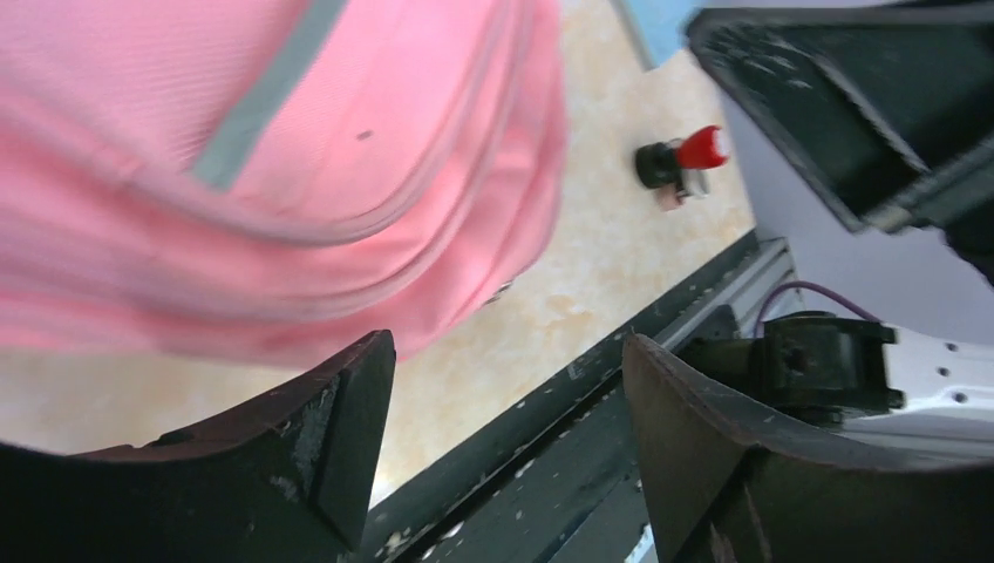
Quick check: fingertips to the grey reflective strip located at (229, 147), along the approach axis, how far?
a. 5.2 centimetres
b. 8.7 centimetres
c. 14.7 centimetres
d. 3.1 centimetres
d
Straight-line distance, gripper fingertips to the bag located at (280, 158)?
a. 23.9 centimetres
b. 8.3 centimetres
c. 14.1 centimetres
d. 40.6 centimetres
b
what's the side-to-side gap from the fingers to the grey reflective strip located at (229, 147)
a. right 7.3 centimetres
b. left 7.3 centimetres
b
